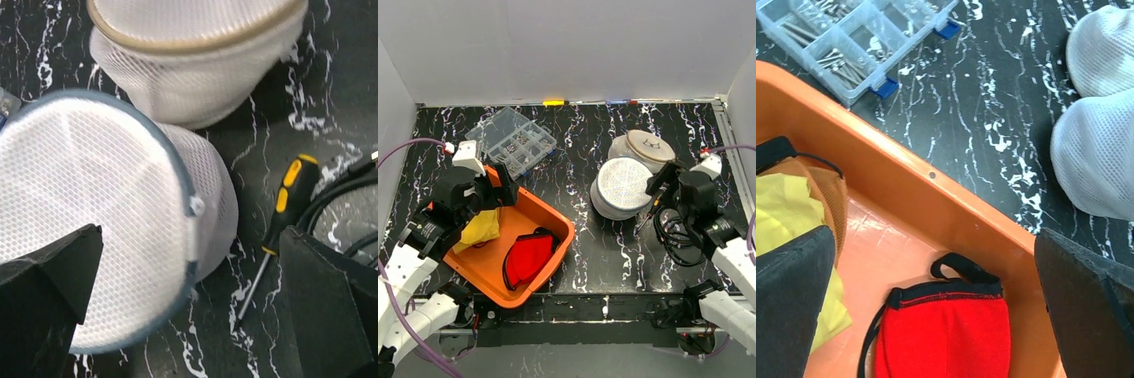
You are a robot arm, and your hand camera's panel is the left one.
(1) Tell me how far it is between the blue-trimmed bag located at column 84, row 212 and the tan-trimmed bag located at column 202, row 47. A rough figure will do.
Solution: 13 cm
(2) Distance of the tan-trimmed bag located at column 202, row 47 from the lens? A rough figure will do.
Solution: 21 cm
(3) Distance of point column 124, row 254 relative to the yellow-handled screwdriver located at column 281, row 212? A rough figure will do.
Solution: 13 cm
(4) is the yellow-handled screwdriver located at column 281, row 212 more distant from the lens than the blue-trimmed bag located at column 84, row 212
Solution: Yes
